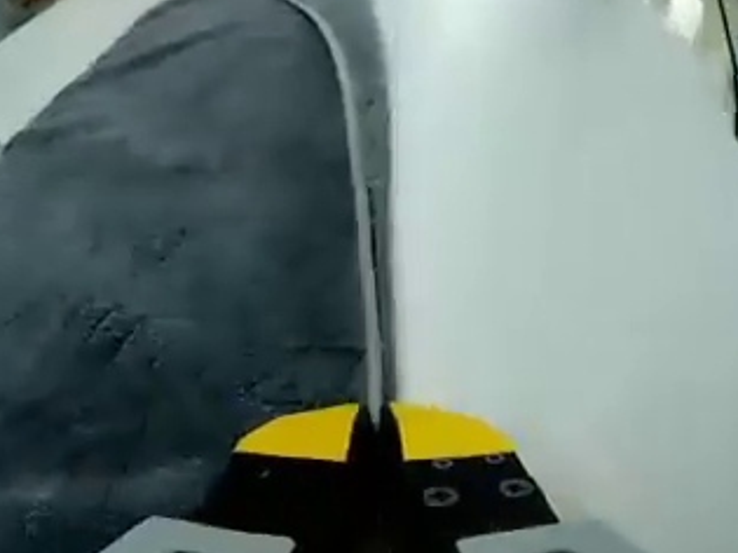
Q1. For my depth test, please say which of the point at x=176, y=233 and the point at x=551, y=251 is the farther object.
A1. The point at x=176, y=233 is deeper.

Q2. Taking the point at x=36, y=530 as the reference, how far behind it is the point at x=629, y=50 in depth, in centimeters?
A2. My estimate is 11.1 centimetres.

Q3. camera to the point at x=209, y=467 distance pls
Use centimeters.
A3. Close to 11.9 centimetres.

Q4. How far is the point at x=551, y=251 from the point at x=101, y=108, in centimeters?
A4. 30.4 centimetres

